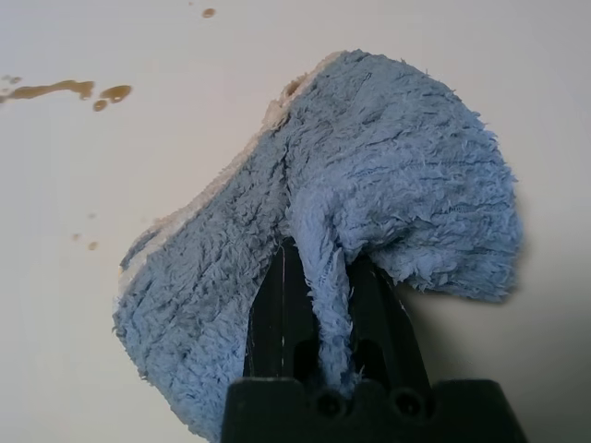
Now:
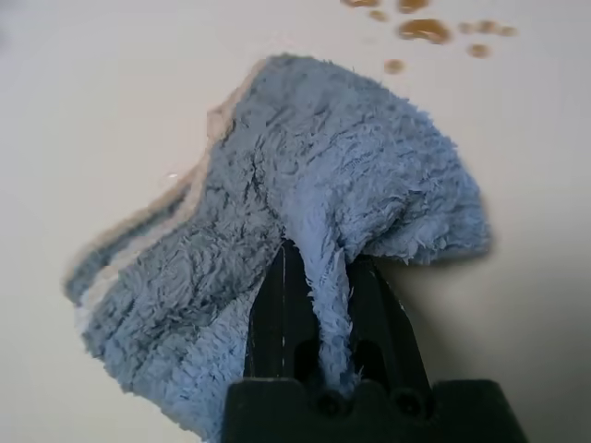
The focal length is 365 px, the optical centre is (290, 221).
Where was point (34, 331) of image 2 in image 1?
out of view
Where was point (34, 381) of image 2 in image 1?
out of view
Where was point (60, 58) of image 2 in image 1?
out of view
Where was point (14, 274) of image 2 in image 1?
out of view
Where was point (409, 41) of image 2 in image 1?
out of view
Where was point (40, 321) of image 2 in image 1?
out of view
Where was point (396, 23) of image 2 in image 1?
out of view
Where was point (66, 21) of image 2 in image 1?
out of view
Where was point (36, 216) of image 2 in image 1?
out of view
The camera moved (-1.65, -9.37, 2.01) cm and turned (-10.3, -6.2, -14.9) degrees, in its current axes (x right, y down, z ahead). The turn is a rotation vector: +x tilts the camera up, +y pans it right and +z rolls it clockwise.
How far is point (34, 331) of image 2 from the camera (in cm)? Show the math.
Same point in image 1: out of view, so can't triangulate
Estimated depth ≈ 17.3 cm
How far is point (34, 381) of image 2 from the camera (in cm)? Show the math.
Same point in image 1: out of view, so can't triangulate
Estimated depth ≈ 16.4 cm
